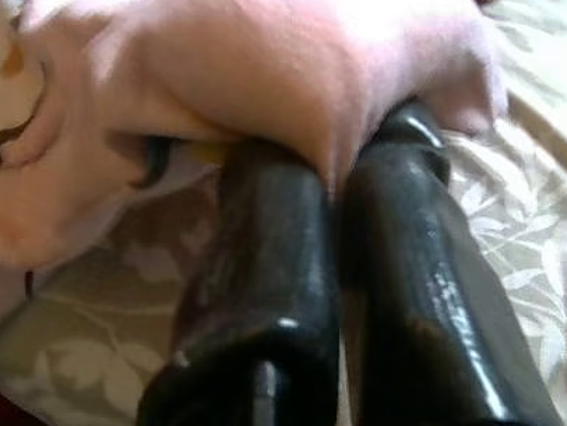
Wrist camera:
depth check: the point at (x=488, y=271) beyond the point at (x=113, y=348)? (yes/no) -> no
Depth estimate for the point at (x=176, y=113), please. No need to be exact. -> around 8cm
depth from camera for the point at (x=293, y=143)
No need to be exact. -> around 7cm
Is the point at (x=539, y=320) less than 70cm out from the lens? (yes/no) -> yes
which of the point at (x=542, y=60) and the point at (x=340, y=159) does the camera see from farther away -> the point at (x=542, y=60)
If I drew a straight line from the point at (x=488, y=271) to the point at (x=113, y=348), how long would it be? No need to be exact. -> around 32cm
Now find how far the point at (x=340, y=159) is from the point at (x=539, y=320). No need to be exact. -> around 31cm
